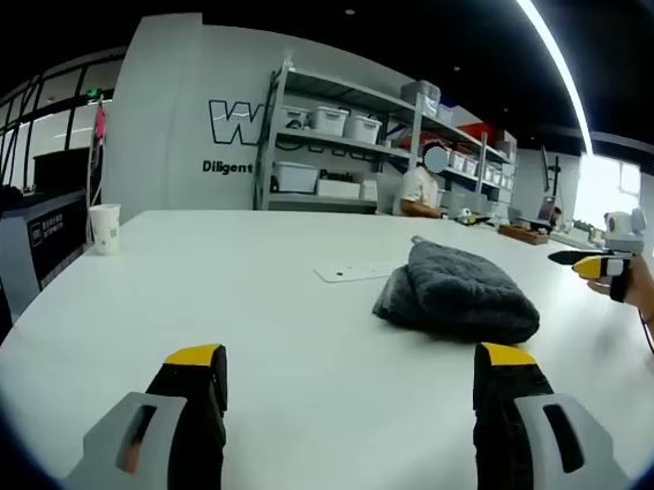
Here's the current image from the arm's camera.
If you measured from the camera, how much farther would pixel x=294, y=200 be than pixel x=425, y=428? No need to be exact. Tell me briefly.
From the camera, pixel x=294, y=200 is more distant than pixel x=425, y=428 by 7ft.
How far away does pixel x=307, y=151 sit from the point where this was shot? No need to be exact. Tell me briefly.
From the viewpoint of this photo, pixel x=307, y=151 is 8ft away.
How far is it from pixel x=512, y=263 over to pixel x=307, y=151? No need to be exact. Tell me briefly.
The real-world distance between pixel x=512, y=263 and pixel x=307, y=151 is approximately 8ft.
